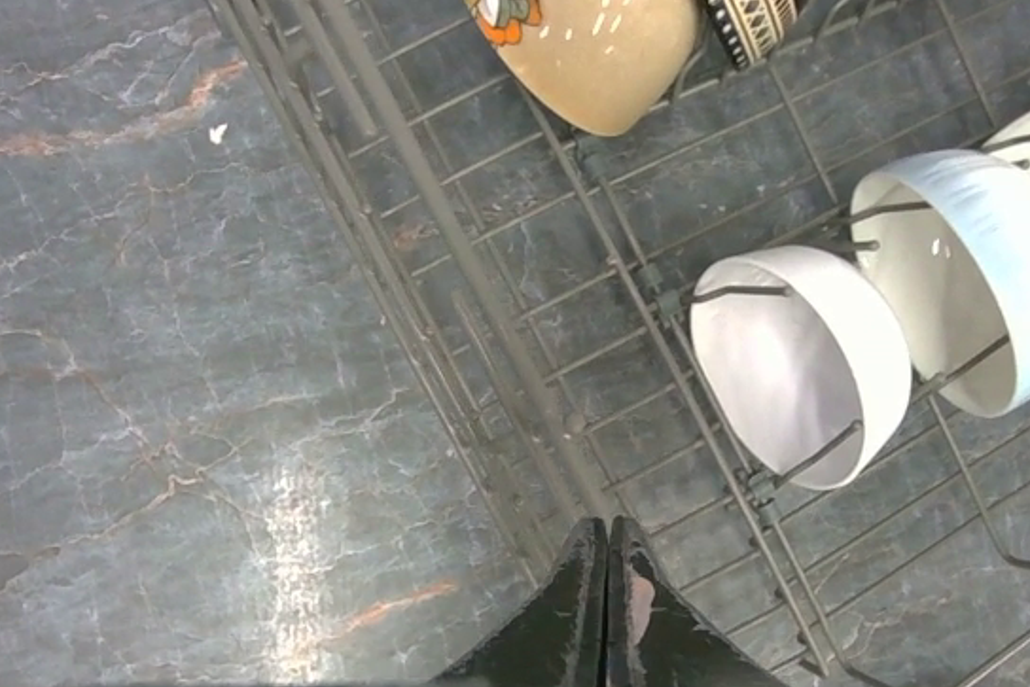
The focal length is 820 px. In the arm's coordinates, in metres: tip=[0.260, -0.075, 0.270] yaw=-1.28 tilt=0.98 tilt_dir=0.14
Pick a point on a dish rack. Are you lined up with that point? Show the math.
Dish rack: at (536, 233)
Where the gripper would land if lowered vertically: (495, 509)
Offset right in the image ~ 0.019 m
Offset up in the image ~ 0.138 m
Image right, in the arm's axes = (cos(yaw), sin(yaw)) = (cos(-1.28), sin(-1.28)) = (0.287, -0.958)
Image up, in the arm's axes = (-sin(yaw), cos(yaw)) = (0.958, 0.287)
Move = offset right * image right + offset up * image up = 0.019 * (0.287, -0.958) + 0.138 * (0.958, 0.287) = (0.138, 0.021) m
New position = tip + move = (0.260, -0.075) + (0.138, 0.021) = (0.398, -0.054) m
Length of the move = sqrt(0.138**2 + 0.021**2) = 0.140 m
Lined up (within 0.02 m)? 0.140 >= 0.02, so no
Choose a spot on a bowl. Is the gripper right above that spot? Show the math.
Bowl: at (781, 398)
Where the gripper would land if lowered vertically: (495, 509)
Offset right in the image ~ 0.126 m
Offset up in the image ~ 0.050 m
Image right, in the arm's axes = (cos(yaw), sin(yaw)) = (cos(-1.28), sin(-1.28)) = (0.287, -0.958)
Image up, in the arm's axes = (-sin(yaw), cos(yaw)) = (0.958, 0.287)
Move = offset right * image right + offset up * image up = 0.126 * (0.287, -0.958) + 0.050 * (0.958, 0.287) = (0.084, -0.106) m
New position = tip + move = (0.260, -0.075) + (0.084, -0.106) = (0.344, -0.181) m
Length of the move = sqrt(0.084**2 + (-0.106)**2) = 0.135 m
Lined up (within 0.02 m)? 0.135 >= 0.02, so no
